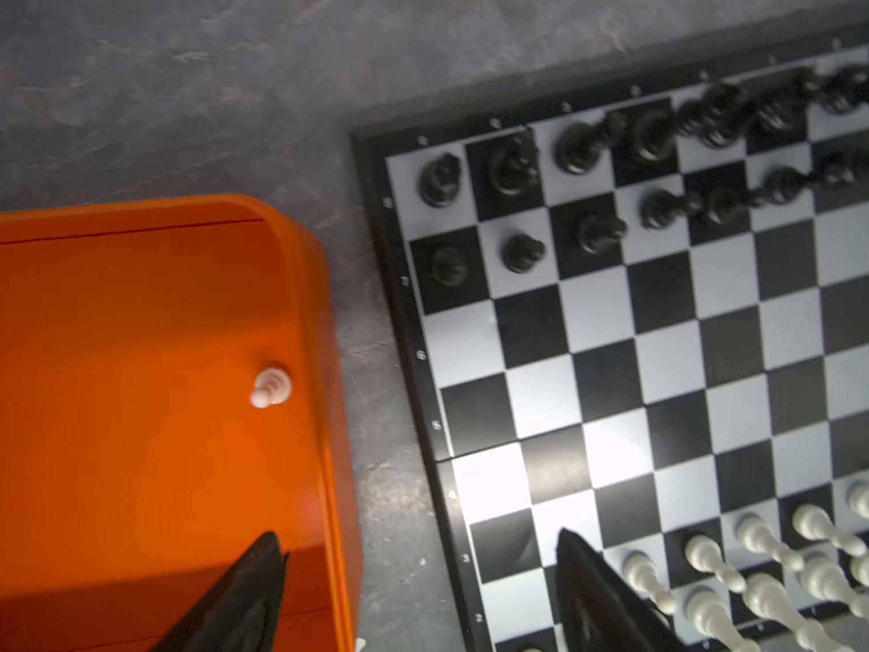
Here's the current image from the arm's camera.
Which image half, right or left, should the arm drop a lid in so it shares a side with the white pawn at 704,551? right
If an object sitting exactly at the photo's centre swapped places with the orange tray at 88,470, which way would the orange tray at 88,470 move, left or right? right
